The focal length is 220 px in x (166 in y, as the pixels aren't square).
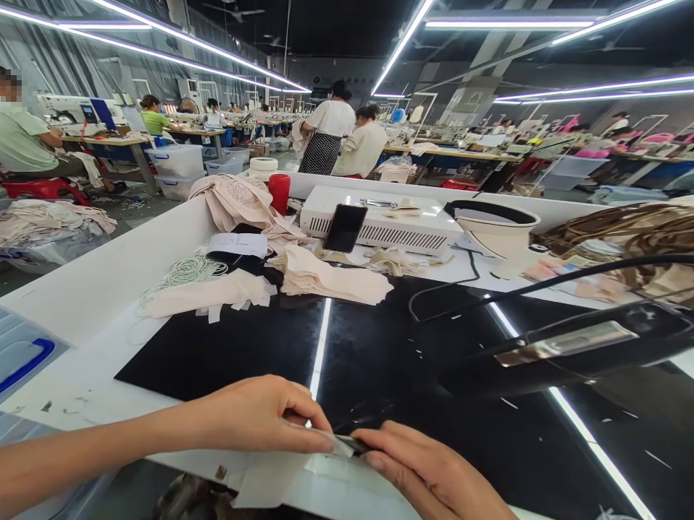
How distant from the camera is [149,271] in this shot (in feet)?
1.140

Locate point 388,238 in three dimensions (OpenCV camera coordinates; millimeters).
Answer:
(99, -75, 649)

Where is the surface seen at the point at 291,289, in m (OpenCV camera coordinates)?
(-0.103, 0.073, 0.412)

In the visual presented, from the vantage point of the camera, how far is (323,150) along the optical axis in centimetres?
214.9

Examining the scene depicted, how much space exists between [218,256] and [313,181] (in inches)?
20.31

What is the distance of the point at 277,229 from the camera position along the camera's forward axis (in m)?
0.551

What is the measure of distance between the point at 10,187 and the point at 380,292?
99.01 inches

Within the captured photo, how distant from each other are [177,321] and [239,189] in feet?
1.370

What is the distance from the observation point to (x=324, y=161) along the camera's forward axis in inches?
88.88

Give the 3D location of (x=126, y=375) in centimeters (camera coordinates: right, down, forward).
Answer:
(-28.2, 20.6, 22.2)

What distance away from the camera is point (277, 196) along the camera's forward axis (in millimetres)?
645

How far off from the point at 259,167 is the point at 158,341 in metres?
0.674

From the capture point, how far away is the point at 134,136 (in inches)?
59.36

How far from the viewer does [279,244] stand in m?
0.524

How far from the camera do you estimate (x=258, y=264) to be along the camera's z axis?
0.477 meters

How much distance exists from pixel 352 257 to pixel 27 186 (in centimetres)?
235.8

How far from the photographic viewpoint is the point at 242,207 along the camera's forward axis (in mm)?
501

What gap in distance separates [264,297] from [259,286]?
0.096ft
